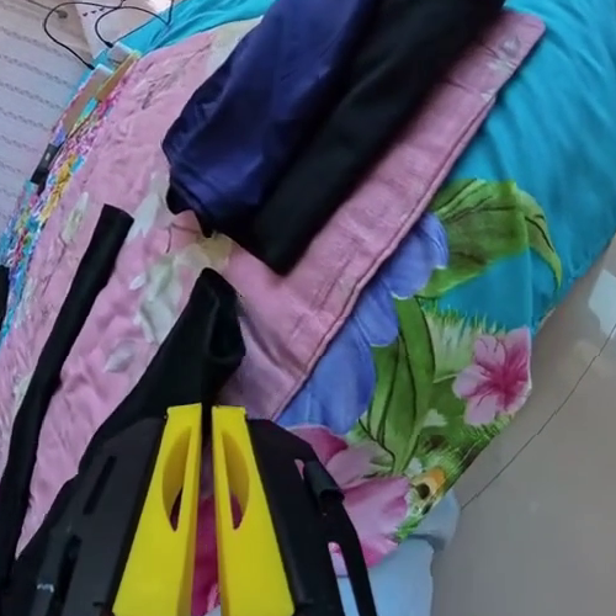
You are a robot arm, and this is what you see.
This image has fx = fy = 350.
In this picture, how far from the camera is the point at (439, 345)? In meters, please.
Estimated at 0.209m.
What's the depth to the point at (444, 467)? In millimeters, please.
Depth: 230mm.
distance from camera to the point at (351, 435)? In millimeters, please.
Around 222mm.
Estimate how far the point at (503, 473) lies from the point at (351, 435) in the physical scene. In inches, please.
Around 23.4in, point to point.
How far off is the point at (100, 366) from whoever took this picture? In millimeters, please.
About 346mm.
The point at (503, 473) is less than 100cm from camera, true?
Yep
